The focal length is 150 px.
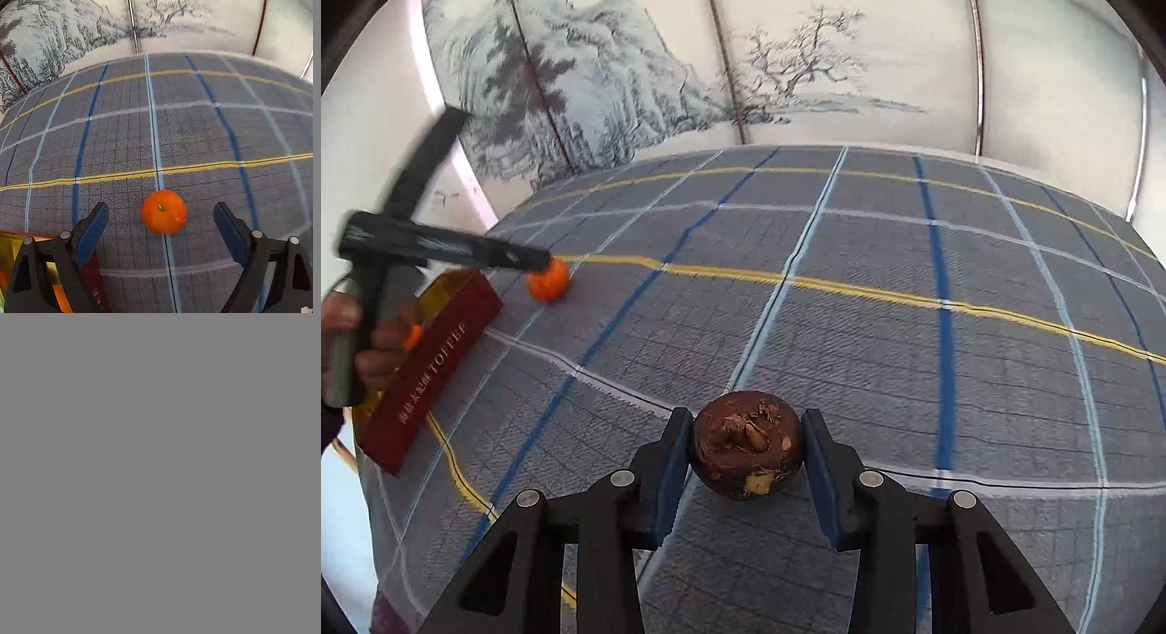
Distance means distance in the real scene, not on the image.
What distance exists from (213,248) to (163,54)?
43.2 cm

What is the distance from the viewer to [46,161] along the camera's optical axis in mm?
190

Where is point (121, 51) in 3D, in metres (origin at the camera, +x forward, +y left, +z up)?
(0.429, 0.130, 0.379)

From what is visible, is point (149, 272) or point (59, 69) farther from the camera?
point (59, 69)

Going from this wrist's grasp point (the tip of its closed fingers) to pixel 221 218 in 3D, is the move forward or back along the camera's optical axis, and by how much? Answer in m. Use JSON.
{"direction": "back", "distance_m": 0.037}

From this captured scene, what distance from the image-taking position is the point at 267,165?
0.526 feet

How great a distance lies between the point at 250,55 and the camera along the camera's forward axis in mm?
441

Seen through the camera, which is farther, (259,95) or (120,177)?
(259,95)

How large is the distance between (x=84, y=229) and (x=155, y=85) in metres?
0.25

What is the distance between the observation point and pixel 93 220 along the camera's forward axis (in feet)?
0.27

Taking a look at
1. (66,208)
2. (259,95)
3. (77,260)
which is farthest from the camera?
(259,95)

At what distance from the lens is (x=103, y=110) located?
9.05 inches

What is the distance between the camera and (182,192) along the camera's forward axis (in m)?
0.15

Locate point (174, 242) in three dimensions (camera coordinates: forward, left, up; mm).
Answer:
(129, -18, -86)

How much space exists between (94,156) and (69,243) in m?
0.14

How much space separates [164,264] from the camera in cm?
11.8

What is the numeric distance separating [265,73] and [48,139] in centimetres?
54.8

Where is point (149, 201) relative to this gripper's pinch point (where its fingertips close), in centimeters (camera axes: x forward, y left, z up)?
(-0.5, 1.1, 0.3)

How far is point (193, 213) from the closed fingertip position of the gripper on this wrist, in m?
0.04

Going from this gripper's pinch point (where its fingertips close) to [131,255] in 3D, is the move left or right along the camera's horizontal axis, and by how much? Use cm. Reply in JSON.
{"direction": "left", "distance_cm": 3.1}

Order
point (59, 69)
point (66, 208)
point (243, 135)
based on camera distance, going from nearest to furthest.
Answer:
point (66, 208) → point (243, 135) → point (59, 69)

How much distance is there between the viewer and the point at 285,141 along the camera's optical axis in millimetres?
176

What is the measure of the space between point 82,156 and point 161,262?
16.4 centimetres

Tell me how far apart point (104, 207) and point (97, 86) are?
0.27m

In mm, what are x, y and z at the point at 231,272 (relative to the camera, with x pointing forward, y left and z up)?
(104, -78, -120)

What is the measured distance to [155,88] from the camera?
0.25 metres

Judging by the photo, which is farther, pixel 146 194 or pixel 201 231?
pixel 146 194
